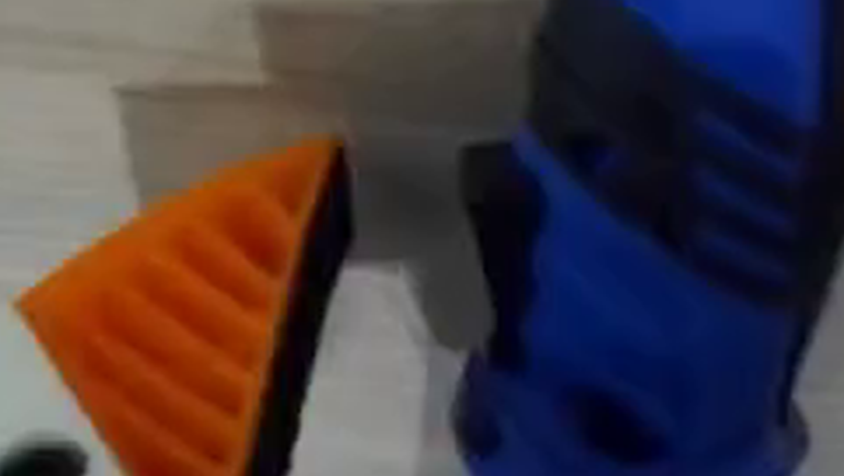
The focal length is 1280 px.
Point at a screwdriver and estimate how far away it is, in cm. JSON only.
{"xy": [667, 197], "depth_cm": 17.3}
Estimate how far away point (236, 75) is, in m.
0.202
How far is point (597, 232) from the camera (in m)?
0.177
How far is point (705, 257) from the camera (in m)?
0.177
